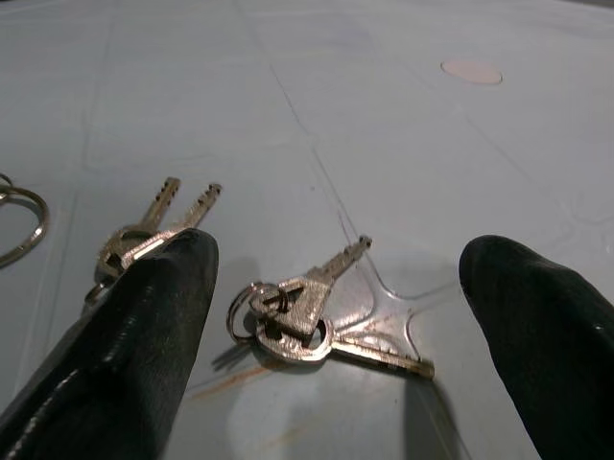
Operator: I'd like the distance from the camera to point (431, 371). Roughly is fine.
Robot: About 11 cm.
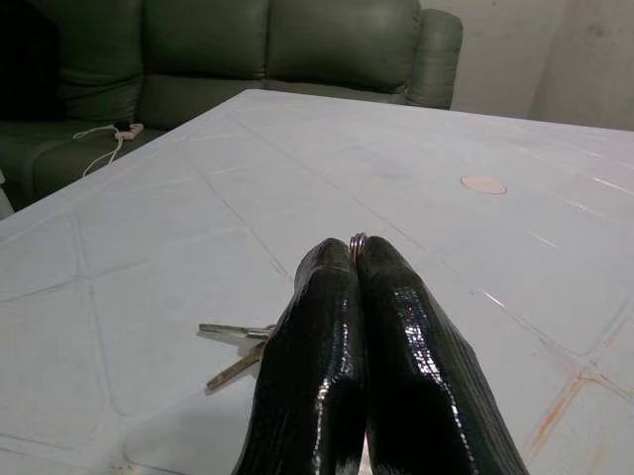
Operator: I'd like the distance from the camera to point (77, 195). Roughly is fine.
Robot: About 33 cm.
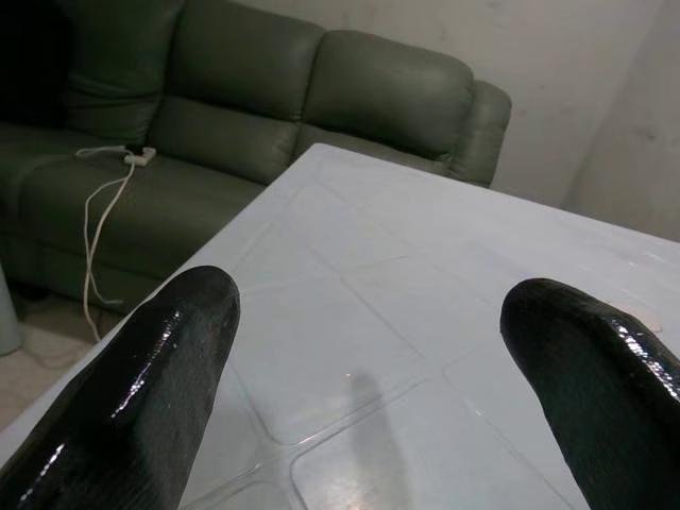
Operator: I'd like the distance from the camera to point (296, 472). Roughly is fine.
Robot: About 17 cm.
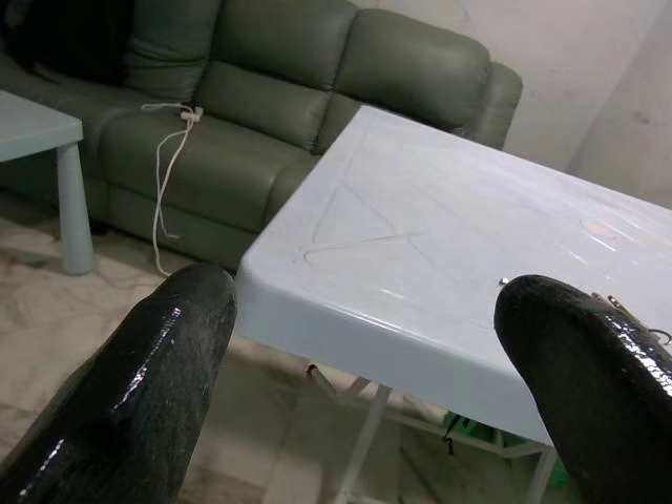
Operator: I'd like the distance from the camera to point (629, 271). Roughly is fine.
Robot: About 47 cm.
